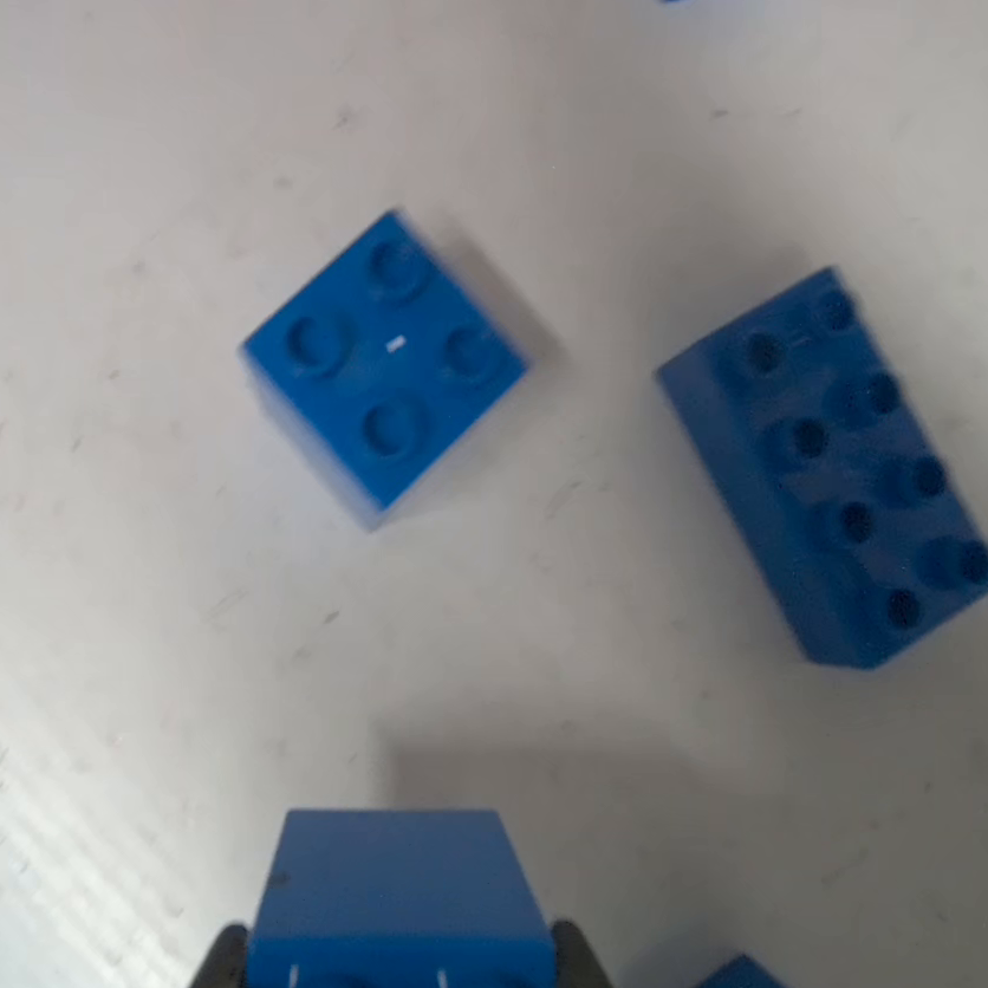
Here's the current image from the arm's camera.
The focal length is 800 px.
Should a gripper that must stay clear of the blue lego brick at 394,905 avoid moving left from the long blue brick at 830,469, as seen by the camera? yes
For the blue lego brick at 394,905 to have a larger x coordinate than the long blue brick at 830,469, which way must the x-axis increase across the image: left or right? left
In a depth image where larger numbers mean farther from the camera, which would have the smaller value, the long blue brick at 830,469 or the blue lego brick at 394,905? the blue lego brick
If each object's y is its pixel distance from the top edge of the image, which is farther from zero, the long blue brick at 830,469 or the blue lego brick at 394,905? the blue lego brick
